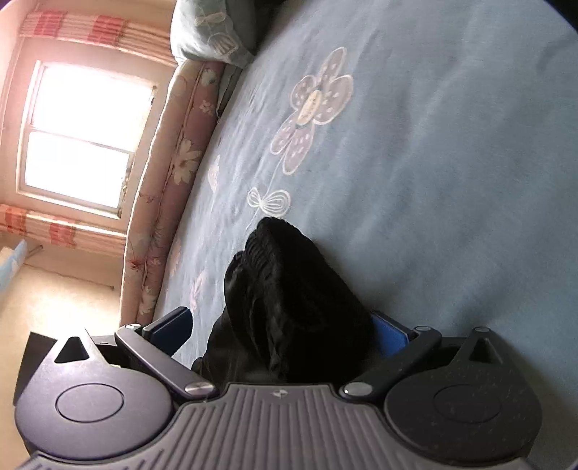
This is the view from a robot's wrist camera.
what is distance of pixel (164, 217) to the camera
Somewhere near 941 millimeters.

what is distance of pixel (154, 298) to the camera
Somewhere near 1137 millimeters.

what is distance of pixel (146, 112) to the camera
Somewhere near 1913 millimeters.

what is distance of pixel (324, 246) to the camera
Somewhere near 196 millimeters.

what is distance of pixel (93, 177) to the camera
Somewhere near 2120 millimeters.

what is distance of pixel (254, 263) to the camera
Somewhere near 163 millimeters.

